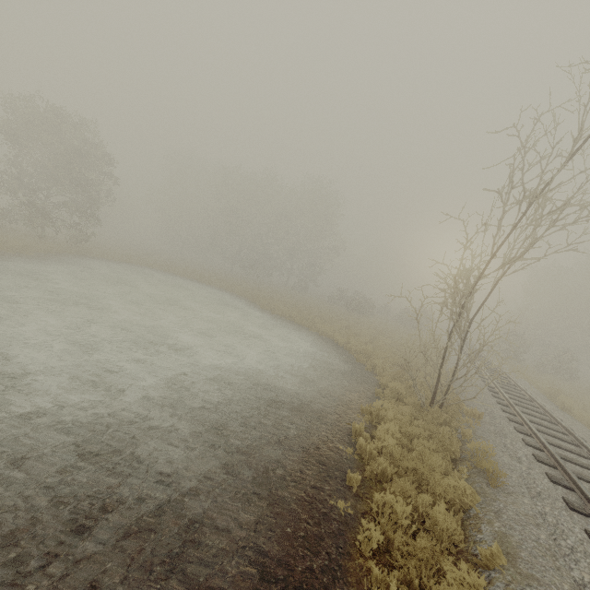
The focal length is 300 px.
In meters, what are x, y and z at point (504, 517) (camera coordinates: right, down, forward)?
(3.79, 4.02, 5.32)

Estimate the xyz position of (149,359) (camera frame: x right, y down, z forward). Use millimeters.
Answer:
(-4603, 2031, 9352)

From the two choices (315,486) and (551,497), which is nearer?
(315,486)

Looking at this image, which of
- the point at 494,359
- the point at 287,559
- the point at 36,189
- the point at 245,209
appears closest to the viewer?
the point at 287,559

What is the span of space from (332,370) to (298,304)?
55.2 ft

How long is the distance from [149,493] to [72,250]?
28366 millimetres

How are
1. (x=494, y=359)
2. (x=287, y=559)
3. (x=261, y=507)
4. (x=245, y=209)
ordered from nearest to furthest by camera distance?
(x=287, y=559), (x=261, y=507), (x=494, y=359), (x=245, y=209)

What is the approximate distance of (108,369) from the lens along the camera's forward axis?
26.3 ft

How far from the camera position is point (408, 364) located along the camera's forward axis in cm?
971

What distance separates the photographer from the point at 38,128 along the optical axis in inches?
853

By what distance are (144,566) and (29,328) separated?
8877mm

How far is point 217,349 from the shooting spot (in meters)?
11.9

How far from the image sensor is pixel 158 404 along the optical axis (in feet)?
22.9

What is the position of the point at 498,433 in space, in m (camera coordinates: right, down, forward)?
(6.35, 4.34, 9.22)

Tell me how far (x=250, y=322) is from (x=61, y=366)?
37.4 feet

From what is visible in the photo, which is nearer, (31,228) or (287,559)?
(287,559)

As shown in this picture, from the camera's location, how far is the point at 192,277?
31.2 meters

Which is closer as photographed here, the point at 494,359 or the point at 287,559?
the point at 287,559

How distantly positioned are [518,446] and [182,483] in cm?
894

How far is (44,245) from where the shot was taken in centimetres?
2356

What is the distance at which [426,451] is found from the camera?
662 centimetres

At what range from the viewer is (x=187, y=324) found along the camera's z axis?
14250mm
